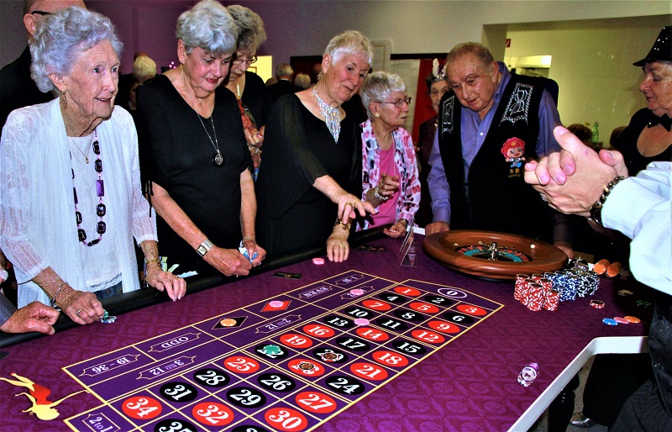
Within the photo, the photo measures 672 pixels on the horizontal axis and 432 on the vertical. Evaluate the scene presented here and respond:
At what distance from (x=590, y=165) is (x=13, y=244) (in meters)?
1.74

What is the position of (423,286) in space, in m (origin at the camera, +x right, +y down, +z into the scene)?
(0.34, 0.27, 2.04)

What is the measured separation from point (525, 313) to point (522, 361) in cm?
39

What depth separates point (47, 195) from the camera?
5.98 ft

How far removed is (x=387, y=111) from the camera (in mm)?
3180

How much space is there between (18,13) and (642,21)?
9.23 metres

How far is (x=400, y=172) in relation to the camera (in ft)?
10.7

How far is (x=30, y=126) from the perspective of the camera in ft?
5.80

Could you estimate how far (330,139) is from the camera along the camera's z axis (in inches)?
110

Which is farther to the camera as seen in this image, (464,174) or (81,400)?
(464,174)

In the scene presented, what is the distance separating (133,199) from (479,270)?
1388 millimetres

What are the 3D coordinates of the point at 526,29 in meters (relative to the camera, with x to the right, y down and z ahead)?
(2.72, -2.66, 7.59)

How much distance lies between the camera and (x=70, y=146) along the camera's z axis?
189 cm

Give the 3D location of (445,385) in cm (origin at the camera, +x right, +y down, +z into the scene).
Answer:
(27, 42, 133)

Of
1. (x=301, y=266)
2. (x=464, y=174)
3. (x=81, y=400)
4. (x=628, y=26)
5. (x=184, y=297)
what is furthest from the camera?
(x=628, y=26)

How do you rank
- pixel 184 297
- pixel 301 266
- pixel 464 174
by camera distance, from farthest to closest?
pixel 464 174, pixel 301 266, pixel 184 297

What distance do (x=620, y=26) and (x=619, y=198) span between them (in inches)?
278

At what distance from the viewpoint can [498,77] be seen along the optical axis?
289cm

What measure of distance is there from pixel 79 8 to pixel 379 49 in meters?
7.24

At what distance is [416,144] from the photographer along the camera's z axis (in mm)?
7531

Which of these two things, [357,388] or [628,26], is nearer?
[357,388]

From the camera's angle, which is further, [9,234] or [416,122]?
[416,122]

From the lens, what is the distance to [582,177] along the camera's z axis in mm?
1311
